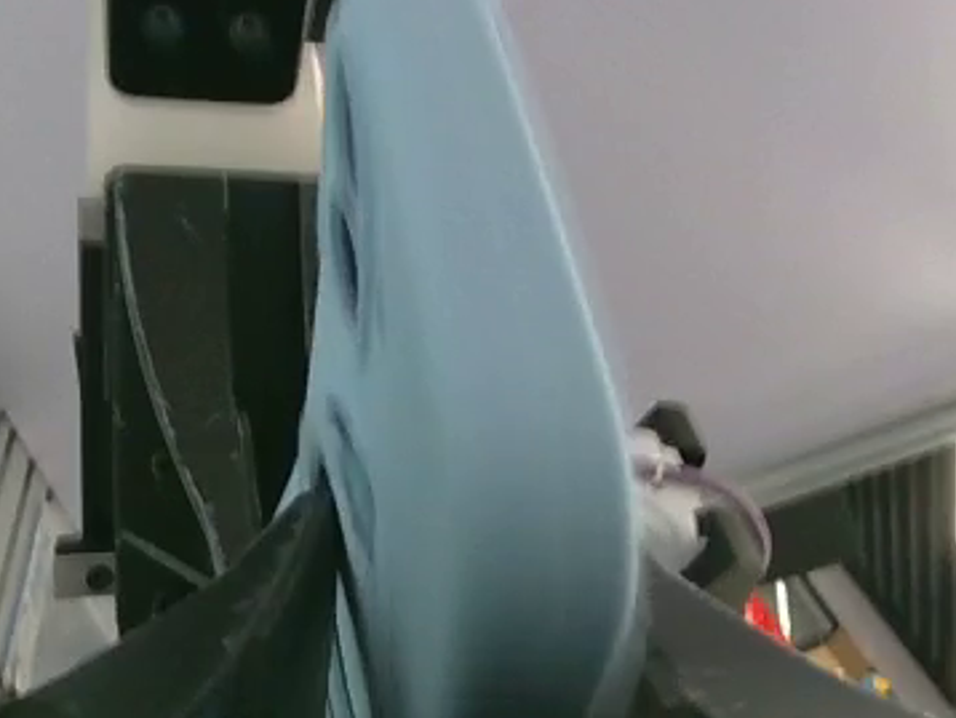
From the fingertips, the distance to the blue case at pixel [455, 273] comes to 66 mm.
